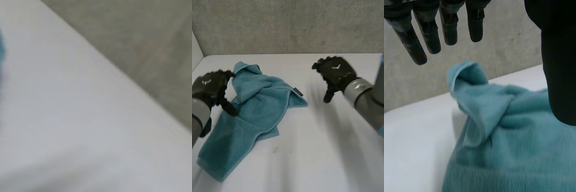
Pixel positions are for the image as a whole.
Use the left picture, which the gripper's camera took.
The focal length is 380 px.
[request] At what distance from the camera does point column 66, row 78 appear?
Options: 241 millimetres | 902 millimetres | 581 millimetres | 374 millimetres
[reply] 581 millimetres
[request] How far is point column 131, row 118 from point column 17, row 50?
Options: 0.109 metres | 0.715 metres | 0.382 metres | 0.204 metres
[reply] 0.204 metres
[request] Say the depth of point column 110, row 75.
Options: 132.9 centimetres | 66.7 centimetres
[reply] 66.7 centimetres
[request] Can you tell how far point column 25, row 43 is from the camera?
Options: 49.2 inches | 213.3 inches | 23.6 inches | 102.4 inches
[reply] 23.6 inches
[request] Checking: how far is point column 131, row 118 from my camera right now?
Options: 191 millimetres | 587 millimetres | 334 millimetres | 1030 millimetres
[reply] 587 millimetres
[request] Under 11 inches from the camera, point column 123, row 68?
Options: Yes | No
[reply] No
